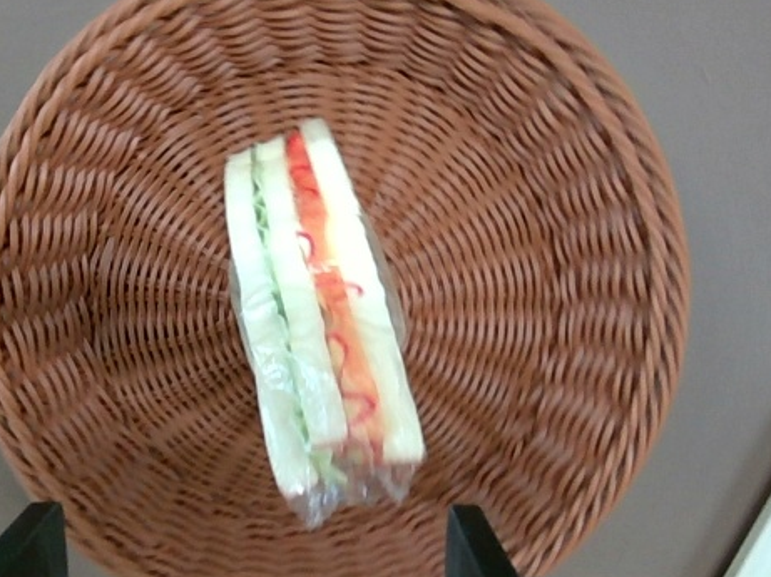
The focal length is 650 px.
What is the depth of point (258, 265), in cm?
22.5
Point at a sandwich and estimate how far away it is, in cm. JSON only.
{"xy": [318, 325], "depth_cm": 20.7}
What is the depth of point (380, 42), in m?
0.27
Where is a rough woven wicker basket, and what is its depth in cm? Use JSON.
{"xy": [104, 315], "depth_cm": 30.7}
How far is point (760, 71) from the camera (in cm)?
29.9
